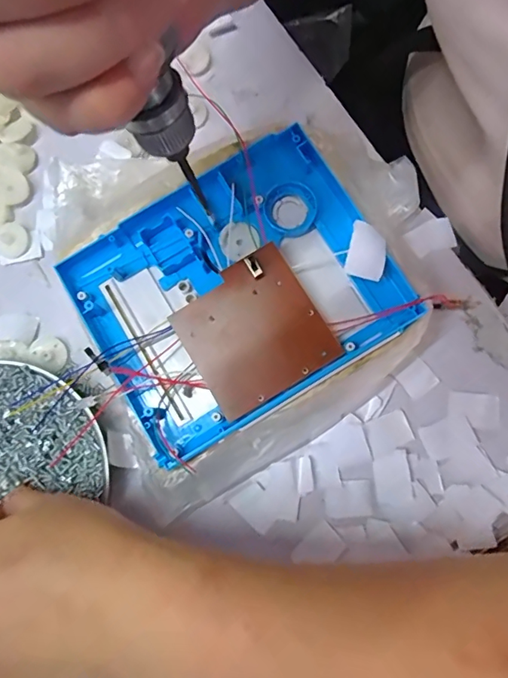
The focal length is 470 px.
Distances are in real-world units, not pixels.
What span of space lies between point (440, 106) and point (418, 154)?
0.037 m

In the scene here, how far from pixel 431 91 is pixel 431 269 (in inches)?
5.27

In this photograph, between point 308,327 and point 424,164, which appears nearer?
point 308,327

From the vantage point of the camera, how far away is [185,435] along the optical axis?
10.11 inches

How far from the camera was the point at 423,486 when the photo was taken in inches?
10.80

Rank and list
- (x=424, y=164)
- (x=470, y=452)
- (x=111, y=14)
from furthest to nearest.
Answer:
(x=424, y=164), (x=470, y=452), (x=111, y=14)

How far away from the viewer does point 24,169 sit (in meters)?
0.324

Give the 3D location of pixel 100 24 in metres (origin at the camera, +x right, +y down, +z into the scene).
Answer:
(-0.034, -0.071, 0.106)

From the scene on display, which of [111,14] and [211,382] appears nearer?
[111,14]

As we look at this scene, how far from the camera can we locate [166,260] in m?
0.278

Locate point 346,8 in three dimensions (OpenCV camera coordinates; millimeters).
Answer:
(90, -321, 459)

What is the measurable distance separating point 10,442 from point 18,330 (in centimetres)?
7.3

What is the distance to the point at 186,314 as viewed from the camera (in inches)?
10.31

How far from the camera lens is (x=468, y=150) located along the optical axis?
317 mm

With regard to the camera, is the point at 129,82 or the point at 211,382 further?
the point at 211,382

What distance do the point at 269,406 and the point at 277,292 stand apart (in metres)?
0.063

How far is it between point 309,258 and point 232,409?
9.9 cm

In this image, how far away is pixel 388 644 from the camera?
0.156 m

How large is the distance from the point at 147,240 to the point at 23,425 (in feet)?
0.421

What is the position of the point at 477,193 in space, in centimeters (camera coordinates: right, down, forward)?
(15.2, -9.9, 32.1)

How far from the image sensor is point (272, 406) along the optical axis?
252mm

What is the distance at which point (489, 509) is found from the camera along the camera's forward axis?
27.0 centimetres

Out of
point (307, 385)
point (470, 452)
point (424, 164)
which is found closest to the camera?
point (307, 385)
